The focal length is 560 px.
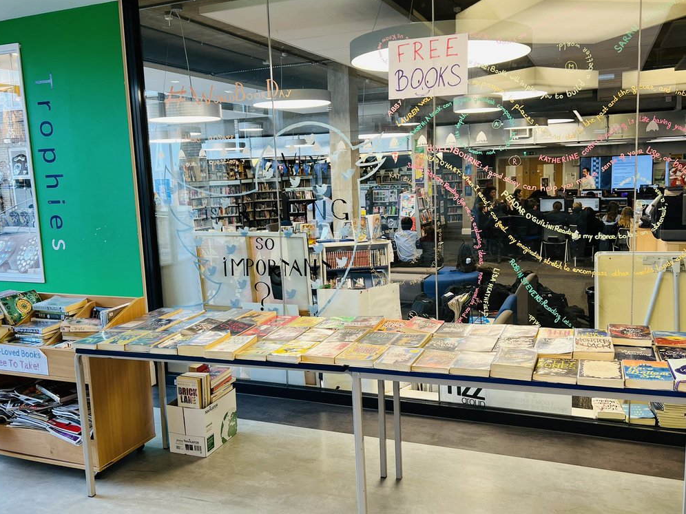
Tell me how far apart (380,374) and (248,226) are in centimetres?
221

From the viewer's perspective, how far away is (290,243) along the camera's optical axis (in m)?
4.25

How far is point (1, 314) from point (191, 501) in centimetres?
169

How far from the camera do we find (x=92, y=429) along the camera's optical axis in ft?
10.7

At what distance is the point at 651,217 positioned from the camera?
330 cm

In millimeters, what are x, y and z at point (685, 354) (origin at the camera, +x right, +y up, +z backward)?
(1493, -426, -2447)

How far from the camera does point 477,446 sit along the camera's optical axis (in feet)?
11.8

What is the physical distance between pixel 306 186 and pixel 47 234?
234cm

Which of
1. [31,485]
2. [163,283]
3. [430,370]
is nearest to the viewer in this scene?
[430,370]

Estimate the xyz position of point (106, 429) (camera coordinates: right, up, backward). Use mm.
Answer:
(-1409, -1029, -3325)

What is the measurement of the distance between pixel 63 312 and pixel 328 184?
1.95 m

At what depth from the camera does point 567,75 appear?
10.9 feet

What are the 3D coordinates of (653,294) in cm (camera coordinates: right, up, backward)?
(192, -23, -346)

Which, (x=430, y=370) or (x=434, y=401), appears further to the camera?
(x=434, y=401)

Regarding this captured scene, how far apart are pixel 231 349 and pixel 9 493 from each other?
1709 mm

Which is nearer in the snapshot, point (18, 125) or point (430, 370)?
point (430, 370)

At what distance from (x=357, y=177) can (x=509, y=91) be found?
1.13 meters

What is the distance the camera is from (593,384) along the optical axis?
221cm

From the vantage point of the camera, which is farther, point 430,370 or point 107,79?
point 107,79

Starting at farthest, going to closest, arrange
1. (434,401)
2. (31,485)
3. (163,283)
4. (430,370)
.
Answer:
(163,283) → (434,401) → (31,485) → (430,370)

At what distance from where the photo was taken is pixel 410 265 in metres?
3.89

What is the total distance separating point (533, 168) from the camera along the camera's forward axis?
136 inches

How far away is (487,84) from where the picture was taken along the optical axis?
3486 mm
